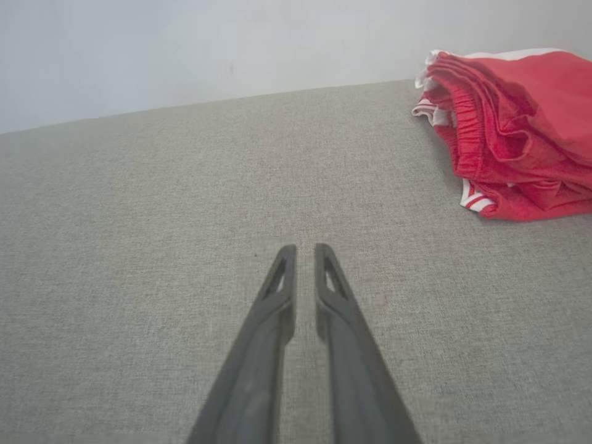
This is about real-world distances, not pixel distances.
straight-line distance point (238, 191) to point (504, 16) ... 22.5 in
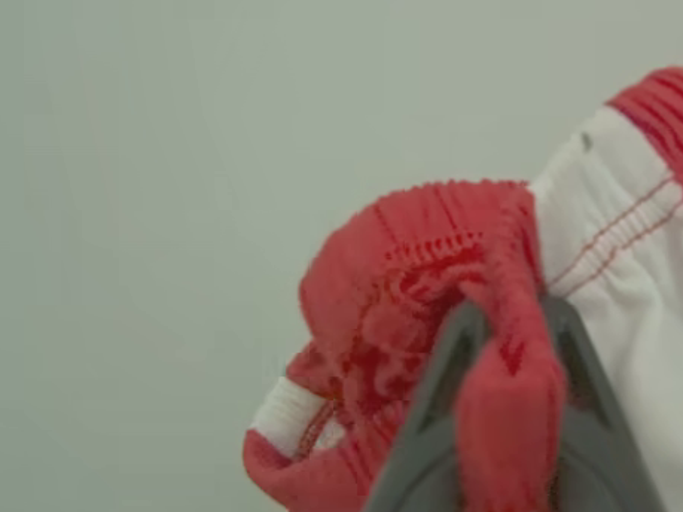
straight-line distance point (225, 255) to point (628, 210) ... 15.7 in
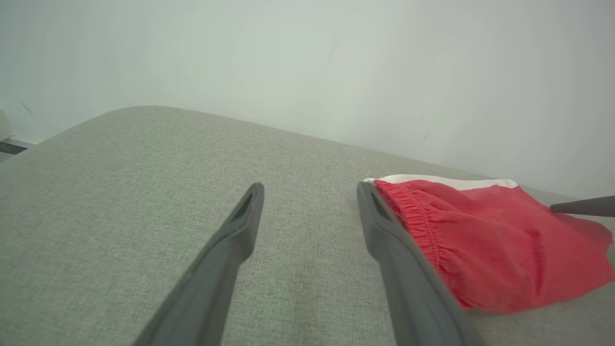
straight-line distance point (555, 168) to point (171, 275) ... 33.2 in
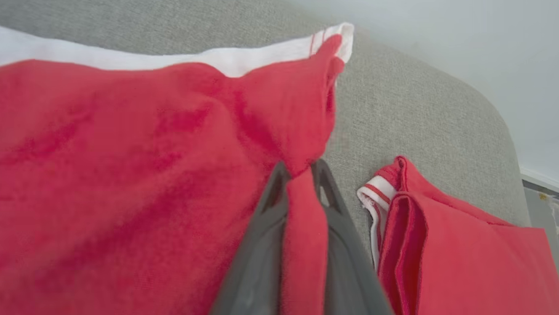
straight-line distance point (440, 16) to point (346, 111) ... 10.9 in
